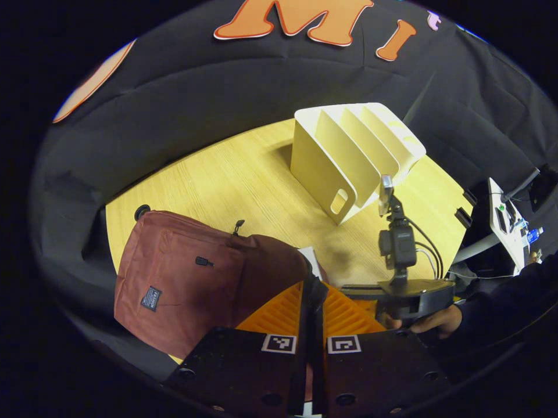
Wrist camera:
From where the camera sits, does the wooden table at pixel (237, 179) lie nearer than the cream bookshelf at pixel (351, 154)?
No

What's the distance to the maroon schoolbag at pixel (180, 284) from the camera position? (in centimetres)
25.9 centimetres

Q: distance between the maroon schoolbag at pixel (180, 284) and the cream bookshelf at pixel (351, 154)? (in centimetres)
45.2 centimetres

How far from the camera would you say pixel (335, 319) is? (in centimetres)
8.4 centimetres

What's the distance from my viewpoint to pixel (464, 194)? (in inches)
21.7 inches

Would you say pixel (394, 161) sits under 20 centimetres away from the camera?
No

